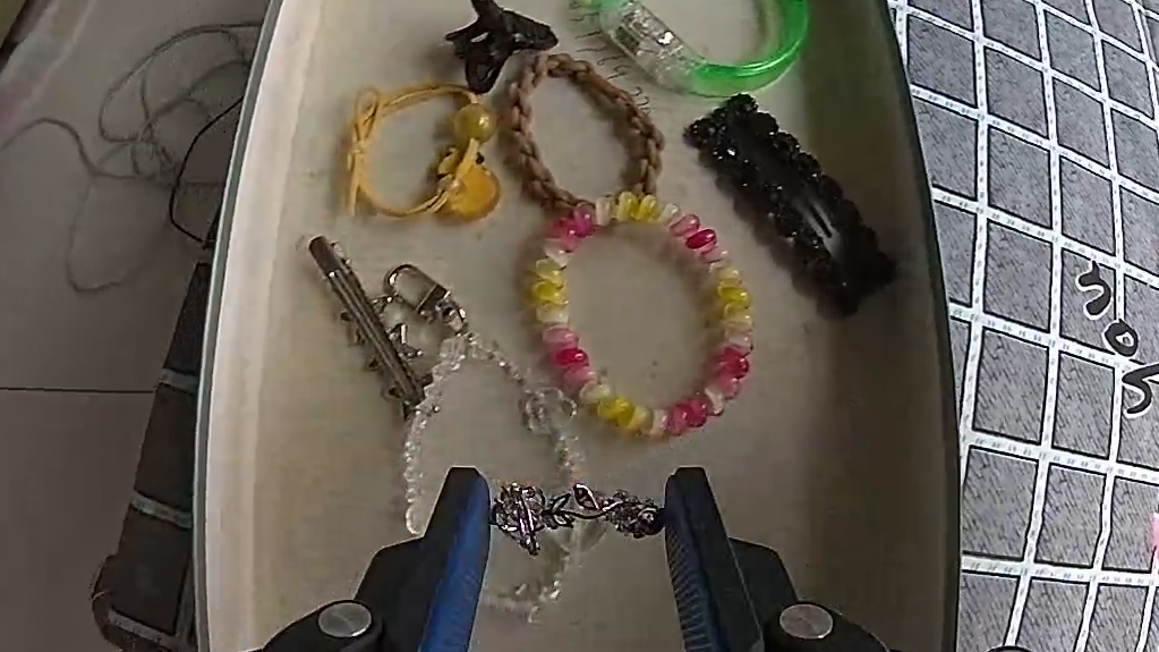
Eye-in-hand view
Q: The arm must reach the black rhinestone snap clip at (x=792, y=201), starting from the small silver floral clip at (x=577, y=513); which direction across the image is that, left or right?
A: right
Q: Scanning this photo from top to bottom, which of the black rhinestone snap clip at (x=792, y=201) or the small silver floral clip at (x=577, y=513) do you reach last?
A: the small silver floral clip
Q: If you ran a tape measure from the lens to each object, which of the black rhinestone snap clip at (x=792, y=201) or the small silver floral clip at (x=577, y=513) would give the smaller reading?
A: the small silver floral clip
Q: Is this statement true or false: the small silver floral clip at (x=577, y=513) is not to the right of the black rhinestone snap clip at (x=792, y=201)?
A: true
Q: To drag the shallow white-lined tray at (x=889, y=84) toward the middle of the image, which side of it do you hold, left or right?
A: left
